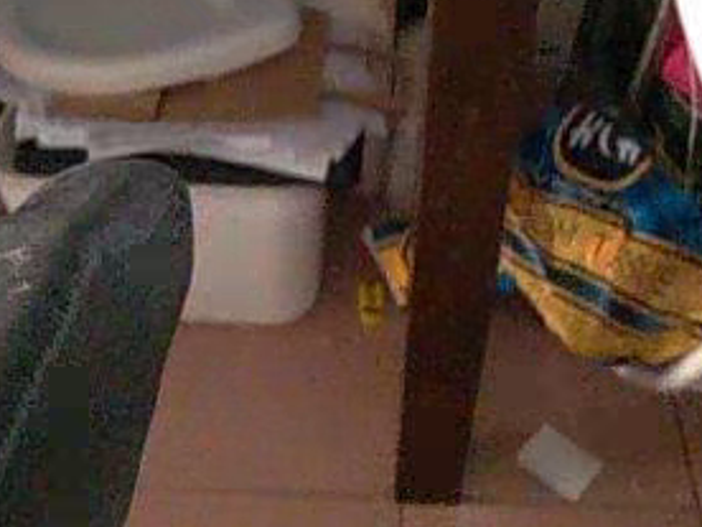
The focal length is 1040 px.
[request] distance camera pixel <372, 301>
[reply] about 44.1 in
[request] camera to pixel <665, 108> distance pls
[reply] about 39.2 in
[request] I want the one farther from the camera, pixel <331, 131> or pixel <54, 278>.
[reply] pixel <331, 131>
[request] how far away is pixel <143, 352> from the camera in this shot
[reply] about 3.6 in
